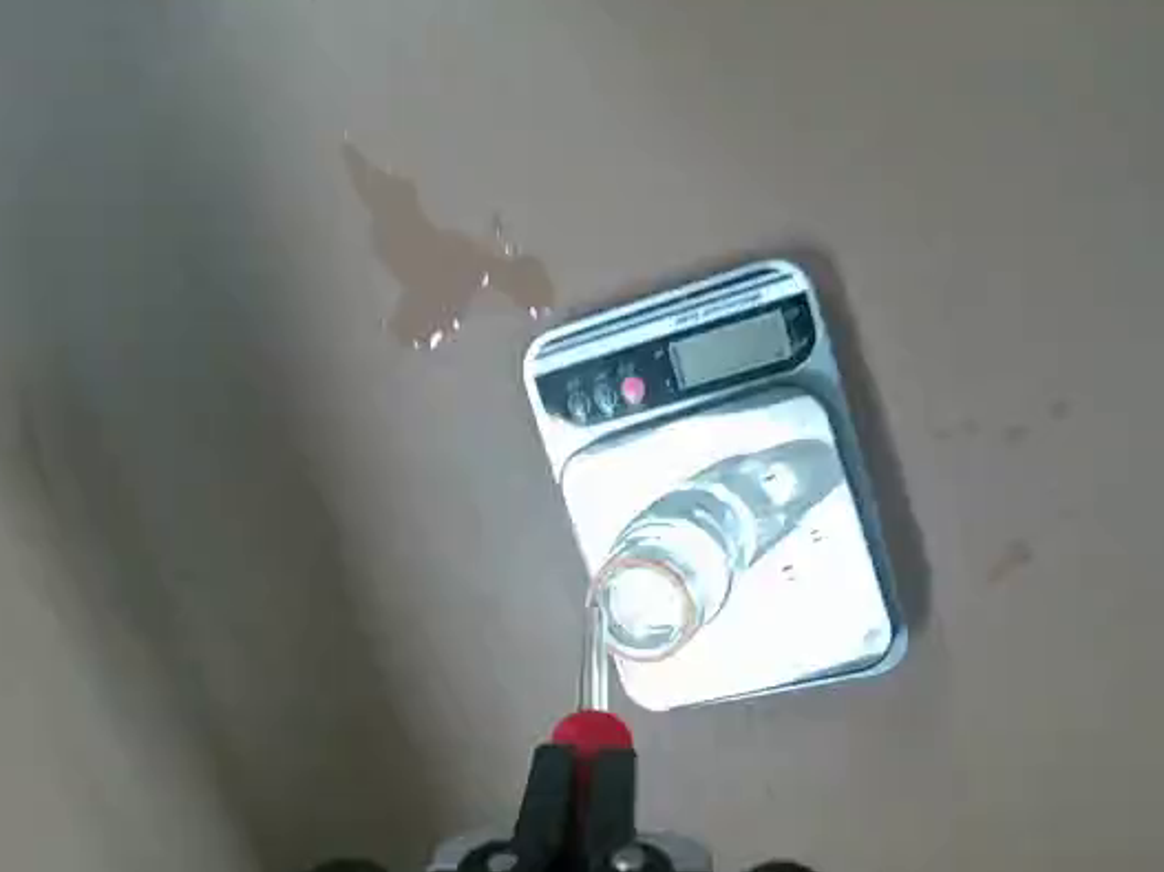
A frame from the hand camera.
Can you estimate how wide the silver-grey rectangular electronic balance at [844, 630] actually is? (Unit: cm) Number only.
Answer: 14.3
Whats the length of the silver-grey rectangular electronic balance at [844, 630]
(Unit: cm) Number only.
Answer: 20.5
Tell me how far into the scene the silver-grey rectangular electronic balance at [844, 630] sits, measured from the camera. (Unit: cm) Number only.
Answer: 40.5
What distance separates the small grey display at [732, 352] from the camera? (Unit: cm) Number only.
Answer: 40.0
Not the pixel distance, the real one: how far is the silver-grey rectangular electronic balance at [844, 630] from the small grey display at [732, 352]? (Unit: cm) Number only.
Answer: 14.2
